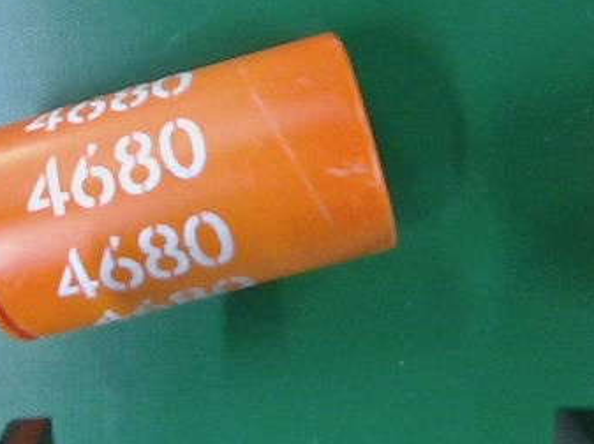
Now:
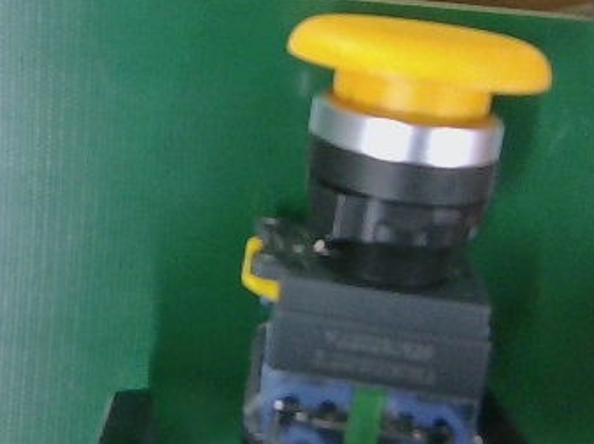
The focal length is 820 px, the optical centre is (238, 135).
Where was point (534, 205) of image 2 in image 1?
[510, 28]
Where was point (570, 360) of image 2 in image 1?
[553, 151]
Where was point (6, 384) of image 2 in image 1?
hidden
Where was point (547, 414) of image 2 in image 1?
[539, 198]
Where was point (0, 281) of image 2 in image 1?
hidden
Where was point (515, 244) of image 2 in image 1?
[498, 61]
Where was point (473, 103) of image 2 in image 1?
moved
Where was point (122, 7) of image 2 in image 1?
out of view
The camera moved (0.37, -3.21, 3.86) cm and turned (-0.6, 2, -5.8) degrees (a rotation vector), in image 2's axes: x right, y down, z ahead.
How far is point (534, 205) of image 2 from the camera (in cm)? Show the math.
Same point in image 1: (510, 28)
Lens distortion: small
Corrected for the turn = (510, 28) rotated by (0.6, -2, 5.8) degrees = (489, 47)
Shift in y = 47 - 205 = -158 px
Pixels from centre = 47 - 135 = -88 px
Depth = (focal length × move down - pixels from centre × move ahead) / shift = (820 × (-3.21) - (-88) × 3.86) / (-158) = (-2632.2 - (-339.68)) / (-158) = -2292.52 / (-158) = 14.5 cm
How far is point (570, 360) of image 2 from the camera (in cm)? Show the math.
Same point in image 1: (553, 151)
Lens distortion: small
Corrected for the turn = (553, 151) rotated by (0.6, -2, 5.8) degrees = (518, 172)
Shift in y = 172 - 360 = -188 px
Pixels from centre = 172 - 135 = 37 px
Depth = (focal length × move down - pixels from centre × move ahead) / shift = (820 × (-3.21) - 37 × 3.86) / (-188) = (-2632.2 - 142.82) / (-188) = -2775.02 / (-188) = 14.8 cm
